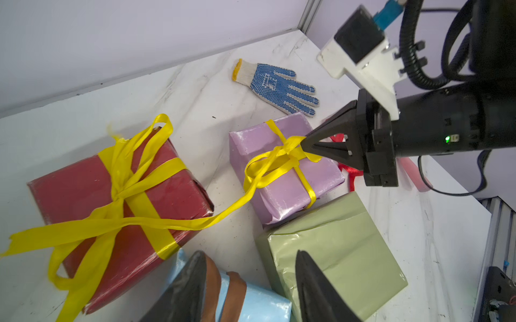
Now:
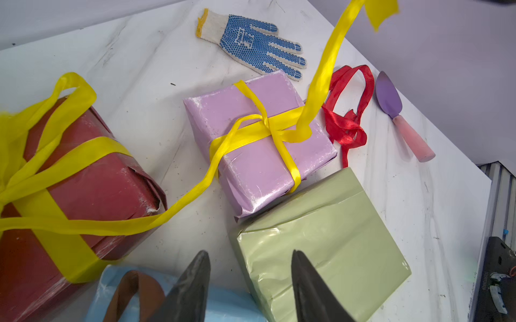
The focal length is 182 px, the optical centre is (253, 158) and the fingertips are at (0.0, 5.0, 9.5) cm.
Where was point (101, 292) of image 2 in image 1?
[180, 264]
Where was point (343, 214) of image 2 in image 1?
[349, 229]
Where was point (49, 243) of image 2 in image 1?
[146, 226]
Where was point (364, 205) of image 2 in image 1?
[367, 224]
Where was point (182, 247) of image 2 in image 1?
[219, 247]
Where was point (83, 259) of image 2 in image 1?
[167, 240]
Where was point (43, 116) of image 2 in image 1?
[142, 142]
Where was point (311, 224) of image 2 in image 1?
[323, 234]
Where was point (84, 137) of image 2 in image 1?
[166, 157]
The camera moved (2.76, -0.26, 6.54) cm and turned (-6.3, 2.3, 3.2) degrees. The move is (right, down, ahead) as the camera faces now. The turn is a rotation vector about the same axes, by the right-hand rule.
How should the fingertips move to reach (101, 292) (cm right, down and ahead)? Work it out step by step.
In image 1: (180, 264)
Lens distortion: small
Without the rotation = (180, 264) rotated by (6.3, -2.3, -3.2) degrees = (181, 244)
Disparity in x = 181 - 101 = 80 px
Pixels from centre = 181 - 253 = -72 px
Depth = (focal length · move right - pixels from centre · move ahead) / disparity = (182 · 2.76 - (-72) · 6.54) / 80 = (502.32 - (-470.88)) / 80 = 973.2 / 80 = 12.2 cm
Right of the camera ≈ -10.2 cm
Down from the camera ≈ 8.4 cm
From the fingertips = (right, down, depth) - fingertips = (-10.2, 8.4, 12.2) - (0.0, 5.0, 9.5) = (-10.2, 3.4, 2.7) cm
If I closed now, would that point be between the fingertips? no
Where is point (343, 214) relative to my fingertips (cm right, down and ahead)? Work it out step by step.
In image 1: (349, 229)
Lens distortion: small, but non-square pixels can throw off triangulation
Depth ≈ 20.8 cm
Right of the camera ≈ 10.3 cm
Down from the camera ≈ 6.0 cm
From the fingertips = (right, down, depth) - fingertips = (10.3, 6.0, 20.8) - (0.0, 5.0, 9.5) = (10.3, 1.0, 11.3) cm
If I closed now, would that point be between the fingertips? no
